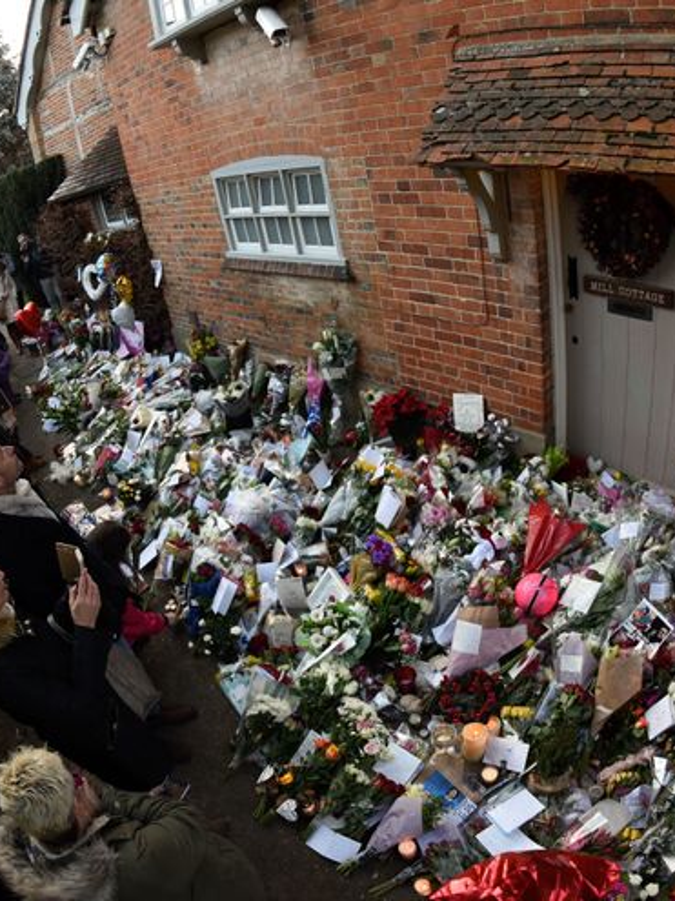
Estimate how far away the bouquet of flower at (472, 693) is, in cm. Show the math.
Opposite edges: (433, 698), (502, 698)
Actual span ≈ 38.7 cm
Span in the image = 502 - 433 = 69 px
Focal length ≈ 730 px
Distance from the camera = focal length * actual span / span in the image = 730 * 38.7 / 69 = 409.4 cm
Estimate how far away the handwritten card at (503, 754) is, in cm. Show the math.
Opposite edges: (487, 746), (527, 759)
Actual span ≈ 21.9 cm
Span in the image = sqrt((527 - 487)^2 + (759 - 746)^2) = 42 px
Distance from the camera = focal length * actual span / span in the image = 730 * 21.9 / 42 = 380.6 cm
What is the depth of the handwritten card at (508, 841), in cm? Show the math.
Opposite edges: (475, 836), (542, 847)
Actual span ≈ 31.6 cm
Span in the image = sqrt((542 - 475)^2 + (847 - 836)^2) = 68 px
Distance from the camera = focal length * actual span / span in the image = 730 * 31.6 / 68 = 339.2 cm
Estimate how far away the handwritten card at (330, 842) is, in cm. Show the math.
Opposite edges: (310, 833), (357, 858)
Actual span ≈ 26.5 cm
Span in the image = sqrt((357 - 310)^2 + (858 - 833)^2) = 53 px
Distance from the camera = focal length * actual span / span in the image = 730 * 26.5 / 53 = 365.0 cm
